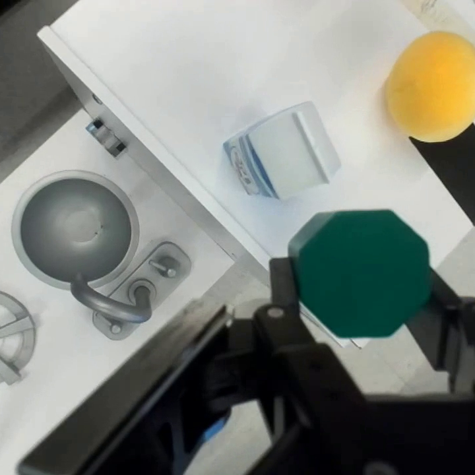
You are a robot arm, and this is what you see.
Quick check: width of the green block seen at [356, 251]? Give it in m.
0.041
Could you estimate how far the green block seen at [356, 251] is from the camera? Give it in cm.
14.8
